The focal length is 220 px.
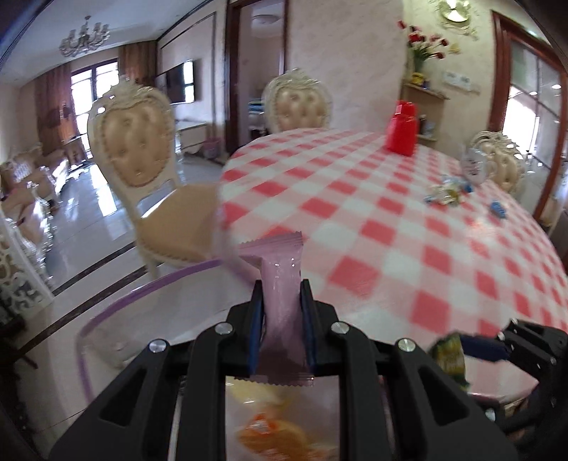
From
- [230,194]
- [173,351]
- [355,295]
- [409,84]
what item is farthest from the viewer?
[409,84]

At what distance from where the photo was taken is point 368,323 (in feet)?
0.682

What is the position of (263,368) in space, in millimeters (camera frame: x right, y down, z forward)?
(-9, 64, 89)

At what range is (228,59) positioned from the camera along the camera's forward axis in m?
1.989

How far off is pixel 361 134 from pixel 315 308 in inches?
45.66

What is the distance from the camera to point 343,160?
2.081 ft

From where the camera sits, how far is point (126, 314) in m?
0.226

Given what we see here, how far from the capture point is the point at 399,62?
100.2 centimetres

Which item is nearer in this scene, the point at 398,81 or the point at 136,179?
the point at 136,179

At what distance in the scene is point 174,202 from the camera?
942mm

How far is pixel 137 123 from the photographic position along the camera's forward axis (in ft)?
2.406

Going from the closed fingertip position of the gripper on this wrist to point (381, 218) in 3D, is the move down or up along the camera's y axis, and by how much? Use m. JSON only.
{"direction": "up", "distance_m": 0.061}

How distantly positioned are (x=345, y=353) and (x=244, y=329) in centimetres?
4.0

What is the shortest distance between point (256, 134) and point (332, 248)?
3.575 meters

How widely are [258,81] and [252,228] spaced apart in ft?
10.414

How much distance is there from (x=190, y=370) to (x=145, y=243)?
0.932m

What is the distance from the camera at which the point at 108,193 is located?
219.4 centimetres

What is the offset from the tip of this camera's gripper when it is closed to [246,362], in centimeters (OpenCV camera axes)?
(-1.2, 0.9, -6.7)

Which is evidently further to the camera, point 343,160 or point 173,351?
point 343,160

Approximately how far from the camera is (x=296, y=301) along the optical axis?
0.324ft

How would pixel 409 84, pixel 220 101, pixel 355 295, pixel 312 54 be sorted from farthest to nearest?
pixel 220 101 > pixel 312 54 > pixel 409 84 > pixel 355 295

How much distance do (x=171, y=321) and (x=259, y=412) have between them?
0.187 m

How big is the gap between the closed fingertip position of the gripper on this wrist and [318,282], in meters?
0.133

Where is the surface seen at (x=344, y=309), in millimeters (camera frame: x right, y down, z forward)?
(67, 85, 223)

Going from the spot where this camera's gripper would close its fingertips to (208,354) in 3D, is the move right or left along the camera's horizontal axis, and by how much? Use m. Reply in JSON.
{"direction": "left", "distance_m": 0.025}

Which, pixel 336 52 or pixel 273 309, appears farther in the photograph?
pixel 336 52

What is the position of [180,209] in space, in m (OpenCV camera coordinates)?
(-0.458, -0.102, 0.898)
